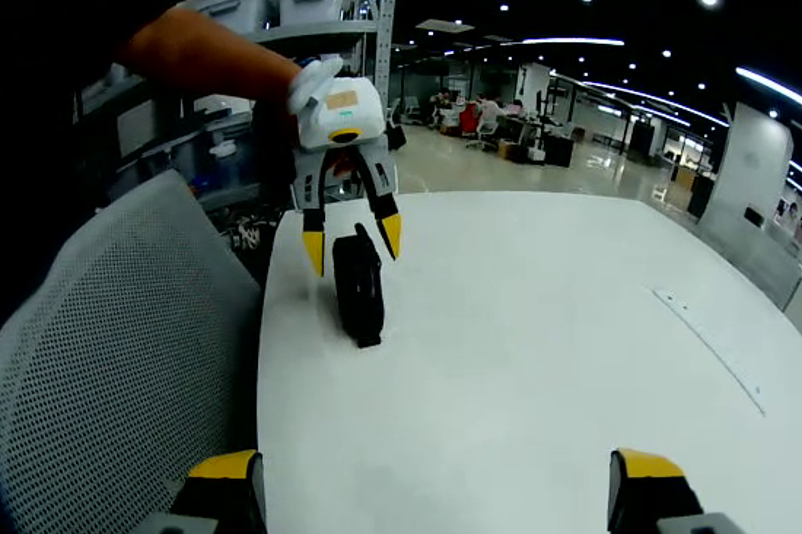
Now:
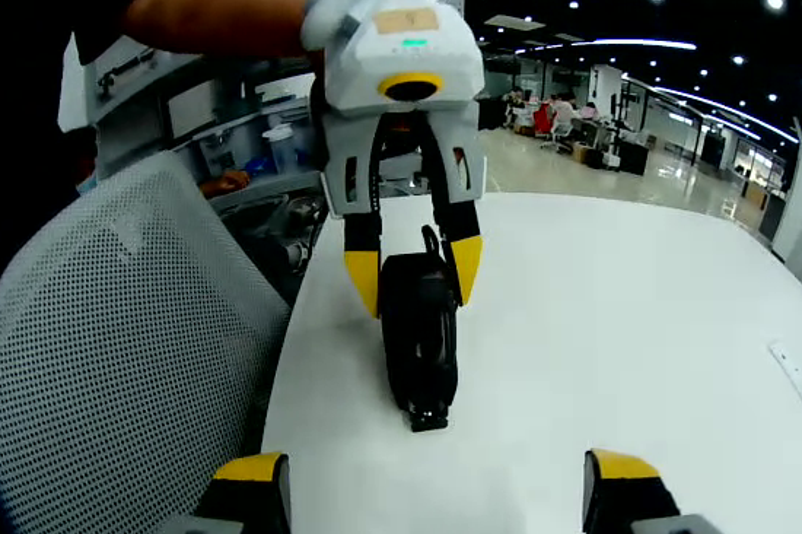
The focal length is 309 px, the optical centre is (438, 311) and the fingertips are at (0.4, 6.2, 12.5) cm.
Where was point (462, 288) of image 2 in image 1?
[391, 245]
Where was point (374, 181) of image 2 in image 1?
[321, 189]
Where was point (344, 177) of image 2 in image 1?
[304, 187]
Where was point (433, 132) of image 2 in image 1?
[362, 155]
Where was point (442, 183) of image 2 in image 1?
[371, 184]
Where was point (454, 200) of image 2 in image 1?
[380, 194]
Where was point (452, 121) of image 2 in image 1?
[372, 148]
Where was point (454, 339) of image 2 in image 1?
[383, 281]
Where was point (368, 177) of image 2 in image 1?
[318, 186]
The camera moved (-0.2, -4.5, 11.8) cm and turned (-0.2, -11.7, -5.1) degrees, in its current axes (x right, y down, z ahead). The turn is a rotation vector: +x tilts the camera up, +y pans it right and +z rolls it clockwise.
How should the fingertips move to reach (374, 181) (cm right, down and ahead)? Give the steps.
In image 1: (321, 189)
Lens distortion: too large to triangulate
Estimated depth ≈ 17.0 cm
Right of the camera ≈ -3.8 cm
Down from the camera ≈ -7.8 cm
Offset = (right, down, depth) − fingertips = (-3.8, -7.8, 17.0) − (0.4, 6.2, 12.5) = (-4.2, -14.0, 4.5) cm
Between the fingers? no
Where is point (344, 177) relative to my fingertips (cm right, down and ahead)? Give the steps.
In image 1: (304, 187)
Lens distortion: too large to triangulate
Estimated depth ≈ 15.6 cm
Right of the camera ≈ -5.2 cm
Down from the camera ≈ -7.6 cm
Offset = (right, down, depth) − fingertips = (-5.2, -7.6, 15.6) − (0.4, 6.2, 12.5) = (-5.6, -13.8, 3.1) cm
Between the fingers? no
